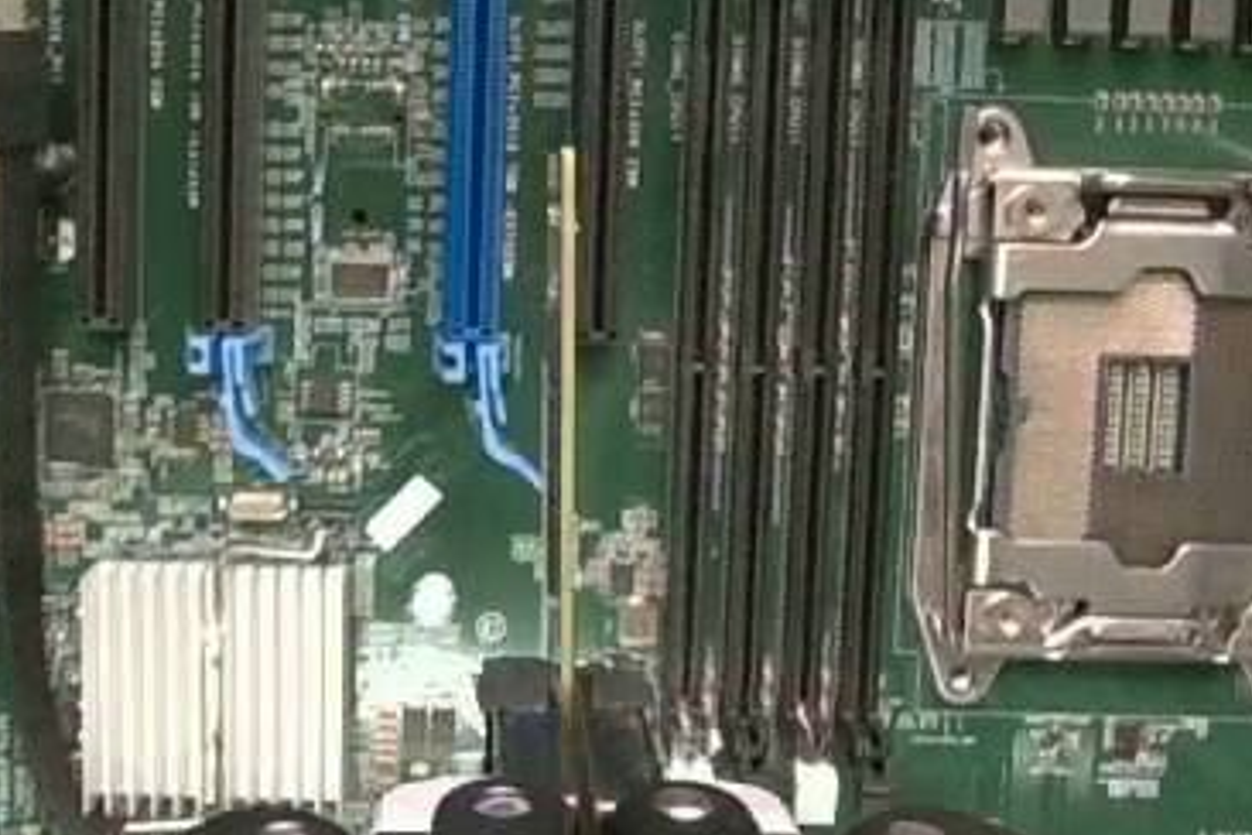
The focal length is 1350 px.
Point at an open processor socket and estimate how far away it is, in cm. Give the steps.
Position in the image: (1137, 398)
Edge pixels: (1128, 659), (1149, 174)
Size in pixels = √((1149 − 1128)² + (659 − 174)²) = 485 px
Actual size ≈ 8.3 cm
Depth = focal length × actual size ÷ size in pixels = 1350 × 8.3 ÷ 485 = 23.1 cm
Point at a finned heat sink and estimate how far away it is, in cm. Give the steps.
Position in the image: (220, 679)
Edge pixels: (88, 689), (351, 684)
Size in pixels = √((351 − 88)² + (689 − 684)²) = 263 px
Actual size ≈ 4.5 cm
Depth = focal length × actual size ÷ size in pixels = 1350 × 4.5 ÷ 263 = 23.1 cm
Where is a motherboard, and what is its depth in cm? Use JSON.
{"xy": [391, 371], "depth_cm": 23.2}
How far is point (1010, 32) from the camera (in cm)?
22.4
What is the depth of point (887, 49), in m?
0.225
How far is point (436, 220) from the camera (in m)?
0.230
